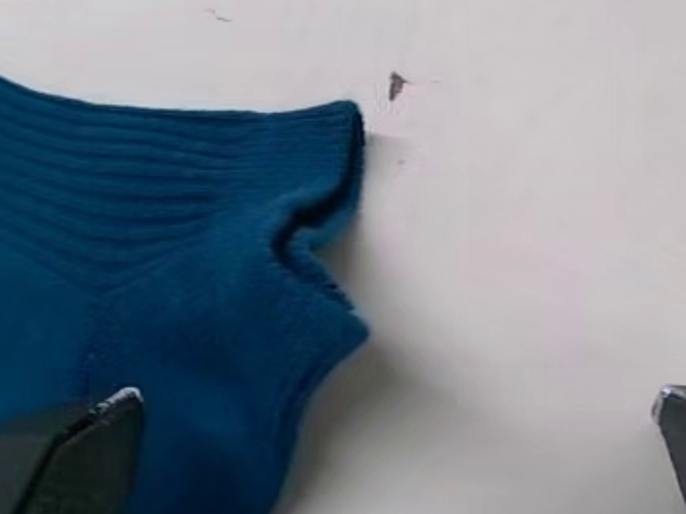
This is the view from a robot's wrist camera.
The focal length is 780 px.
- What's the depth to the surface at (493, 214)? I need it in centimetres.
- Roughly 12.6 cm.
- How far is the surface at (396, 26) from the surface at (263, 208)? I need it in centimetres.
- Roughly 5.0 cm.
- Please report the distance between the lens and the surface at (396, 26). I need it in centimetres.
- Roughly 15.7 cm.
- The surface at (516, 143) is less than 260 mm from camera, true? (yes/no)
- Yes.
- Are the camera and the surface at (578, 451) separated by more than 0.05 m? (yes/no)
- Yes.
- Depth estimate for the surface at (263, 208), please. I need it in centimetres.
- Roughly 13.2 cm.
